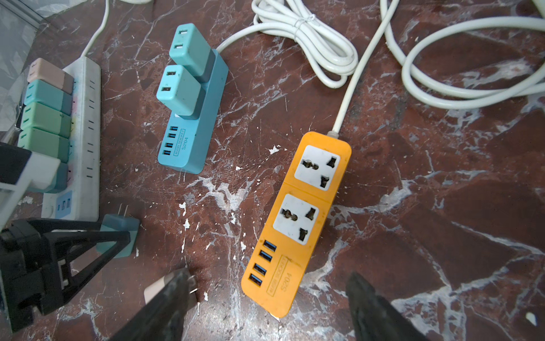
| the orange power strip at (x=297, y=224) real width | 4.9 cm. |
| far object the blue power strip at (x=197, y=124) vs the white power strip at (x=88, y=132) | The white power strip. |
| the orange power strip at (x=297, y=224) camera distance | 17.8 cm. |
